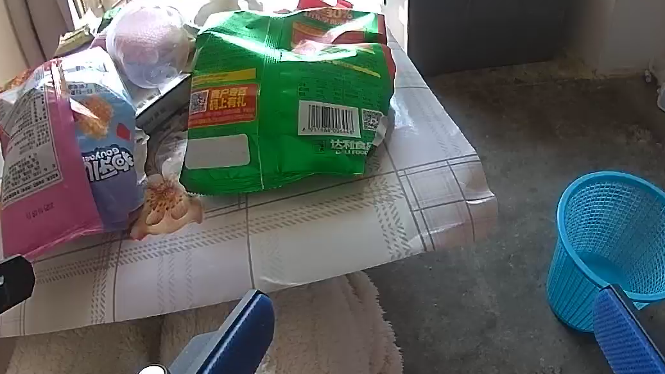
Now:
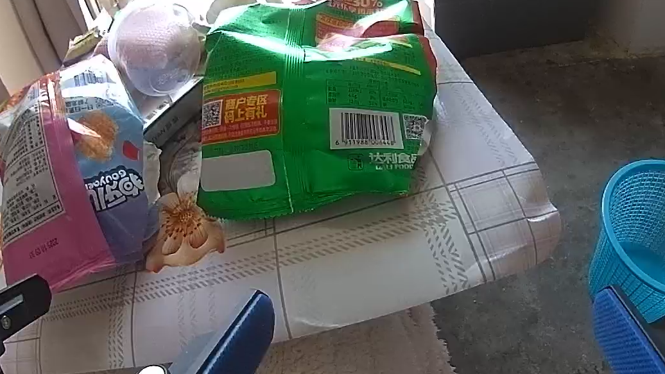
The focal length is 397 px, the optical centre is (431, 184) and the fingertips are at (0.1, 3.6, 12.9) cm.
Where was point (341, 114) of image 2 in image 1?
[309, 106]
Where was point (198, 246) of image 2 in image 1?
[178, 217]
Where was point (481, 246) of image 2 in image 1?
[423, 221]
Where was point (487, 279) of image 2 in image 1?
[427, 248]
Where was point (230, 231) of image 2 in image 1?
[208, 205]
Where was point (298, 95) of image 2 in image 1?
[274, 88]
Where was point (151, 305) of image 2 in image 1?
[134, 267]
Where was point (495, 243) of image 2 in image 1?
[436, 219]
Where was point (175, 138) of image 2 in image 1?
[161, 127]
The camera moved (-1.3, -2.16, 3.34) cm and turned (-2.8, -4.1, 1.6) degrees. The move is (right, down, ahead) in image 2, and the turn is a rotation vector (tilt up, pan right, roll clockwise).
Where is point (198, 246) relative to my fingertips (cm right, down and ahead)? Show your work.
In image 1: (178, 217)
Lens distortion: large, but it mostly cancels out here
Corrected for the turn = (178, 217) rotated by (2.8, 4.1, -1.6) degrees = (218, 203)
Disparity in y = 203 - 246 = -43 px
Pixels from centre = 203 - 184 = 19 px
Depth = (focal length * move down - pixels from centre * move ahead) / disparity = (397 * (-2.16) - 19 * 3.34) / (-43) = (-857.52 - 63.46) / (-43) = -920.98 / (-43) = 21.4 cm
Right of the camera: about -14.5 cm
Down from the camera: about 3.8 cm
Offset = (right, down, depth) - fingertips = (-14.5, 3.8, 21.4) - (0.1, 3.6, 12.9) = (-14.6, 0.2, 8.5) cm
Would the fingertips close on that exact spot? no
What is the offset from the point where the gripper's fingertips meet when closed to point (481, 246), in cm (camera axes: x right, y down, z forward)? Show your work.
In image 1: (423, 221)
Lens distortion: small
Corrected for the turn = (423, 221) rotated by (2.8, 4.1, -1.6) degrees = (452, 201)
Disparity in y = 201 - 246 = -45 px
Pixels from centre = 201 - 184 = 17 px
Depth = (focal length * move down - pixels from centre * move ahead) / disparity = (397 * (-2.16) - 17 * 3.34) / (-45) = (-857.52 - 56.78) / (-45) = -914.3 / (-45) = 20.3 cm
Right of the camera = (x - centre x) * depth / focal length = (481 - 431) * 20.3 / 397 = 2.6 cm
Down from the camera = (y - centre y) * depth / focal length = (246 - 184) * 20.3 / 397 = 3.2 cm
Offset = (right, down, depth) - fingertips = (2.6, 3.2, 20.3) - (0.1, 3.6, 12.9) = (2.5, -0.4, 7.4) cm
Would the fingertips close on that exact spot? no
